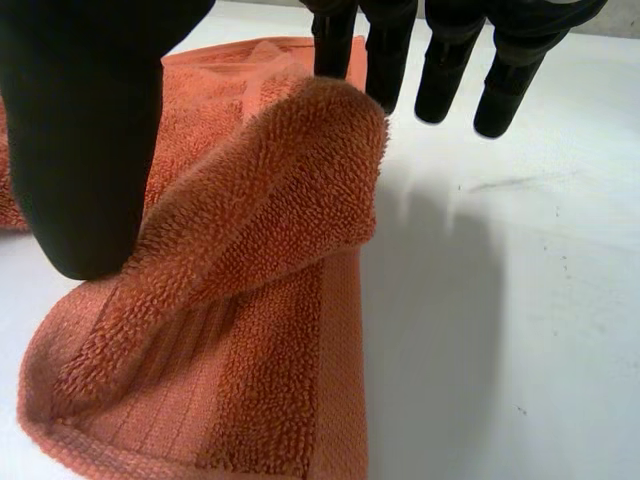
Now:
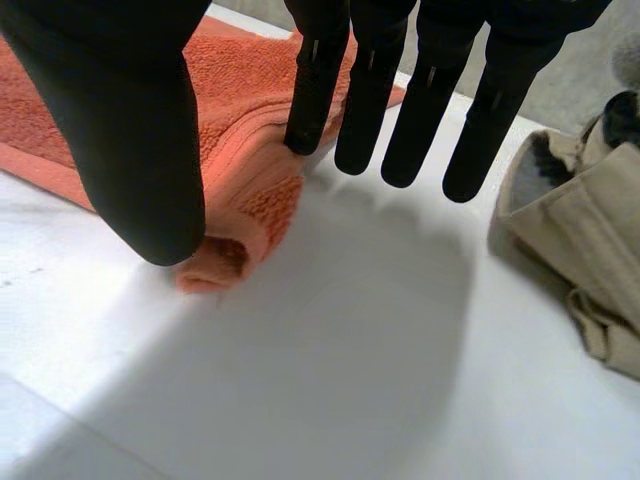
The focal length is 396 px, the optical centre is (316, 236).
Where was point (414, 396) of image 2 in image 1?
out of view
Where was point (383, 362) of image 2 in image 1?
out of view
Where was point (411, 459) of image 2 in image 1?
out of view
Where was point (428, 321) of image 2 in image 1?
out of view
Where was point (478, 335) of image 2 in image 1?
out of view
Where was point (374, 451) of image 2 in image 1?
out of view
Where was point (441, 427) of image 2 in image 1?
out of view
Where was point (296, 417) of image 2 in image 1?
out of view
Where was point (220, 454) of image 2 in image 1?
out of view
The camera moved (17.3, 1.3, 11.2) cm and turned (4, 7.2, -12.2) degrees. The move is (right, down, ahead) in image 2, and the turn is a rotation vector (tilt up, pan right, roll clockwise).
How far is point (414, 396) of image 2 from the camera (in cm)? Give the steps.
Same point in image 1: out of view, so can't triangulate
Depth: about 13.9 cm
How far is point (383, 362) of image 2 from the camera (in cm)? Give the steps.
Same point in image 1: out of view, so can't triangulate
Depth: about 14.5 cm
